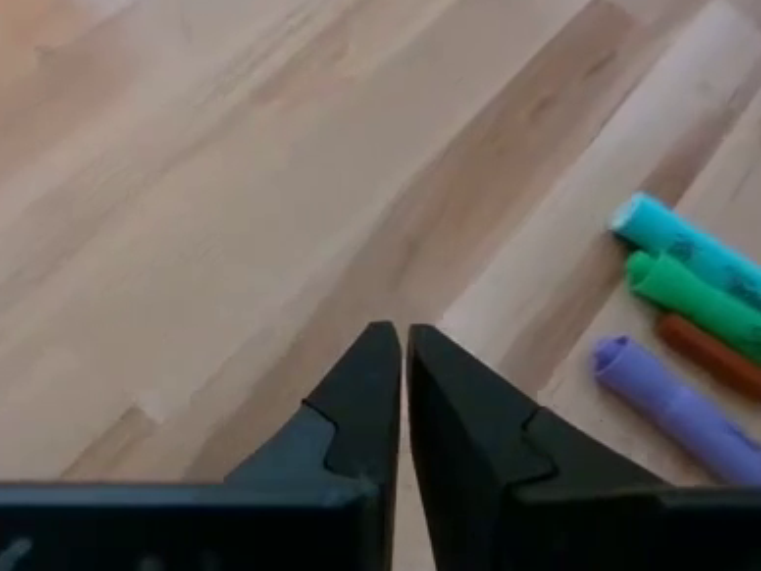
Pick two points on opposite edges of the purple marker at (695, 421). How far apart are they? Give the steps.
True span ≈ 1.7 cm
Edges: (680, 441), (711, 403)
Span in the image = √((711 - 680)² + (441 - 403)²) = 49 px
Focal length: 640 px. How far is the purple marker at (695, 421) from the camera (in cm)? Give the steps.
Distance = focal length × true span / span in the image = 640 × 1.7 / 49 = 22.2 cm
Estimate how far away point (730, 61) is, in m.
0.30
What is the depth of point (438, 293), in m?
0.24
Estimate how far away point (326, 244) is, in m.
0.24
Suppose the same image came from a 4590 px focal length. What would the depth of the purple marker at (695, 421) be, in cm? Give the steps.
Distance = focal length × true span / span in the image = 4590 × 1.7 / 49 = 159.2 cm
